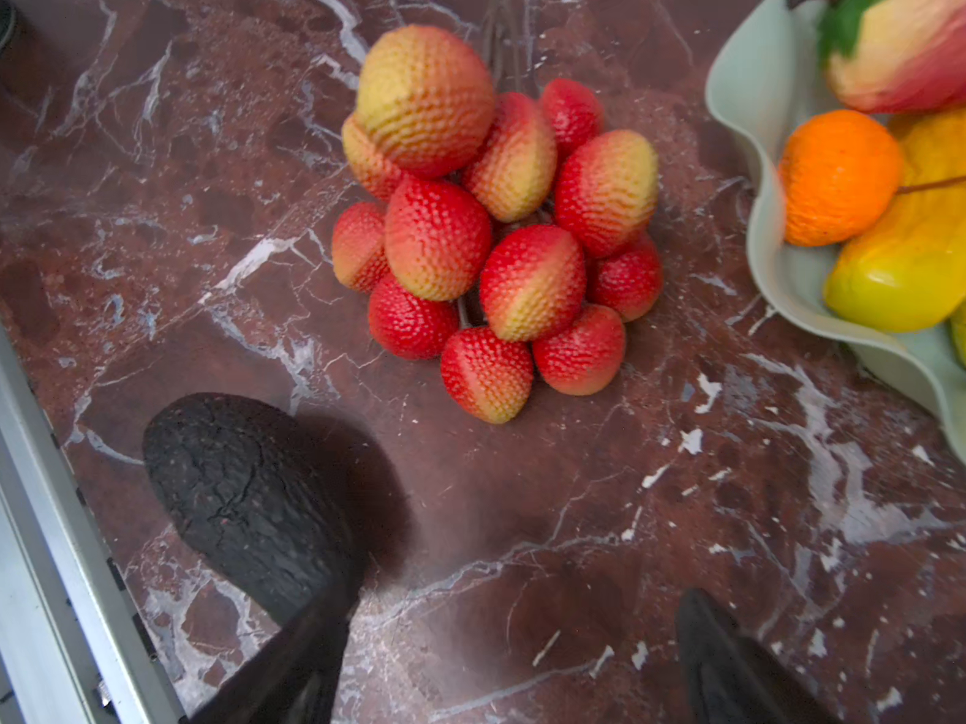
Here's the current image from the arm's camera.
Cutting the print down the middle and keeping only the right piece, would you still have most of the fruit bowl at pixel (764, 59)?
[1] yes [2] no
1
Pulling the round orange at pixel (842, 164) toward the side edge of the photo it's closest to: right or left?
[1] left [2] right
2
